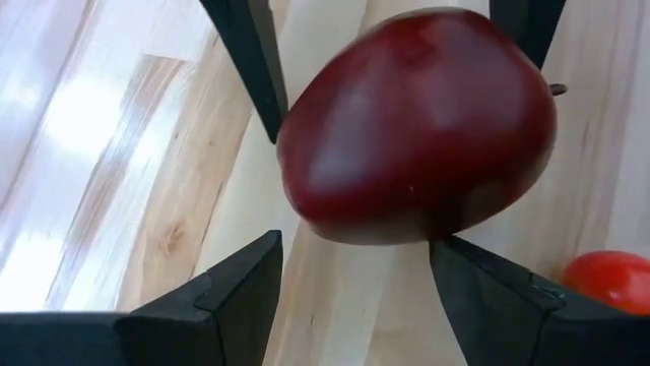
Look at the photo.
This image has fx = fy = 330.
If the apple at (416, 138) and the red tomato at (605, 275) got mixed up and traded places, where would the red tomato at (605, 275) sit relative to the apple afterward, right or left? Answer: Left
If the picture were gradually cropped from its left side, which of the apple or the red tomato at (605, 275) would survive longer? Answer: The red tomato
